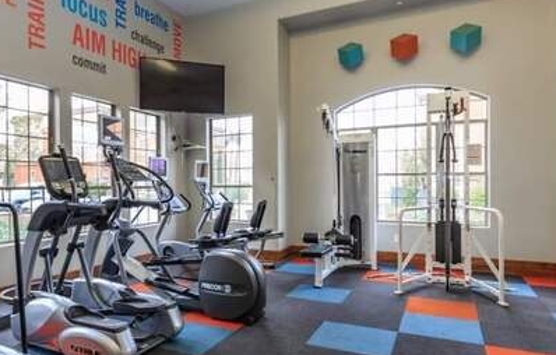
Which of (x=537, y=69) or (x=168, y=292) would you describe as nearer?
(x=168, y=292)

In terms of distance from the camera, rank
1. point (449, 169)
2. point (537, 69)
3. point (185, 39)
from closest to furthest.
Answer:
point (449, 169), point (537, 69), point (185, 39)

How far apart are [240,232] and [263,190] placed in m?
1.90

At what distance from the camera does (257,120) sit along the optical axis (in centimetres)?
723

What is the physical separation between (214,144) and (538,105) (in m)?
4.98

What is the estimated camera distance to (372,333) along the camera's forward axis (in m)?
3.84

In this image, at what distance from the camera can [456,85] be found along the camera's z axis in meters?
6.83

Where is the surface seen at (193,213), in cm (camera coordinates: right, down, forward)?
(-162, 67, 768)

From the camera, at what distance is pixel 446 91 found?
18.0ft

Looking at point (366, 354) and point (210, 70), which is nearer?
point (366, 354)

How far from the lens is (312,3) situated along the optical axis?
6.96 metres

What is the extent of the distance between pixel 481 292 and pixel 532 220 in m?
1.85

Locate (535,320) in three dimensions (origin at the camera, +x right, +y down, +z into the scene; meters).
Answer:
(2.41, 1.37, 4.38)

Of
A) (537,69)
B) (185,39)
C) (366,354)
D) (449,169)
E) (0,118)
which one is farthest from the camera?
(185,39)

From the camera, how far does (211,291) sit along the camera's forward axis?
3.99 m

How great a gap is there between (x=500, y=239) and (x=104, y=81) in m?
5.41

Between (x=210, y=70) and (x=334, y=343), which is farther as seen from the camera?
(x=210, y=70)

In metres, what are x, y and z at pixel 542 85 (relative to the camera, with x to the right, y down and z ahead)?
(3.63, -1.27, 6.49)

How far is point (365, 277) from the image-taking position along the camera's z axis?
6061 millimetres

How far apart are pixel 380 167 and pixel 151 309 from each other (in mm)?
5054

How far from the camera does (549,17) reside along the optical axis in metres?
6.45

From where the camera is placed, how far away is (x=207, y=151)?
767 centimetres

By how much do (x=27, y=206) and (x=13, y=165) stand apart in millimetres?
520
